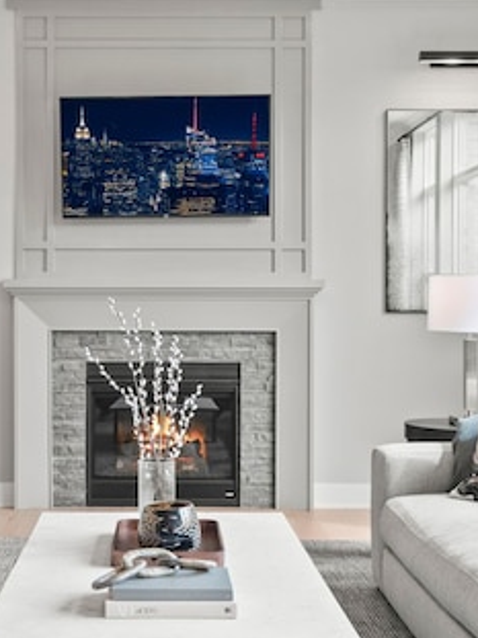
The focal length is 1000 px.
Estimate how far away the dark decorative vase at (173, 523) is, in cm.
289.8
